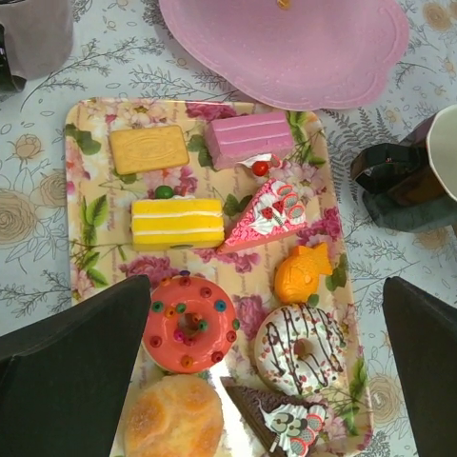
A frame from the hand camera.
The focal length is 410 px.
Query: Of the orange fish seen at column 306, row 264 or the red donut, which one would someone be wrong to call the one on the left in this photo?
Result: the orange fish
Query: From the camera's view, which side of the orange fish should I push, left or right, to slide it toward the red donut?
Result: right
